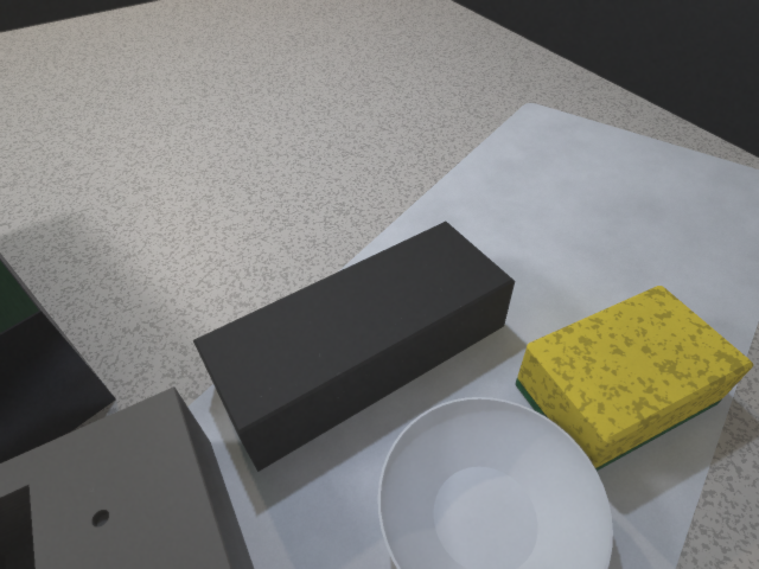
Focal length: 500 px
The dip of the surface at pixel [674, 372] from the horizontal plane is 0°.
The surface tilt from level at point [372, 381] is 90°.
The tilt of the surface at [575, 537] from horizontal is 41°.
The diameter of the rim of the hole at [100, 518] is 6 mm.
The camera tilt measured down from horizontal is 48°.
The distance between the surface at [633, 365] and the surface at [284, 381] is 159 mm.
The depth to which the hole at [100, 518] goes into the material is 4 mm.
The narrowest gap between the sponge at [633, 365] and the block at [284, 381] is 31 mm.
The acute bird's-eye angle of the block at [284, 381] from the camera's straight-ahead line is 60°.
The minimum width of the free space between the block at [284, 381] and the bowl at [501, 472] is 29 mm.
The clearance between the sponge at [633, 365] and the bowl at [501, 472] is 5 mm.
